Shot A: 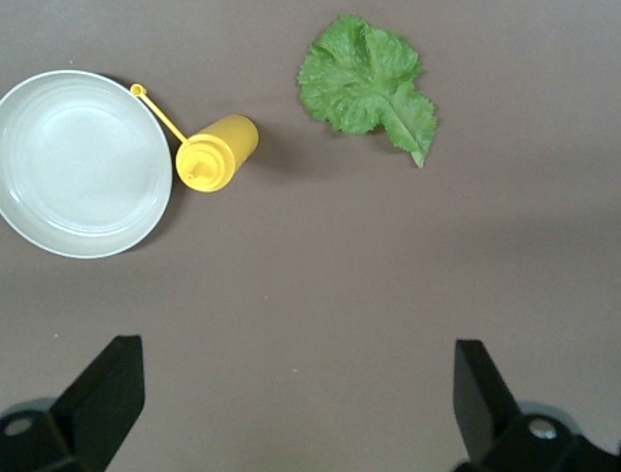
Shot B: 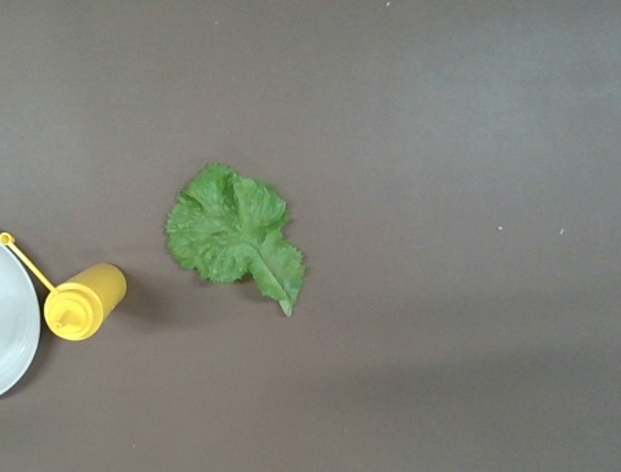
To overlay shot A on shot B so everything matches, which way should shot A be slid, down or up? down
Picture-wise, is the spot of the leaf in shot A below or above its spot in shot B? above
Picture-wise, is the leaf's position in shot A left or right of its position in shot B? right
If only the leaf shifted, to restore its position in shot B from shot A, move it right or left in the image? left
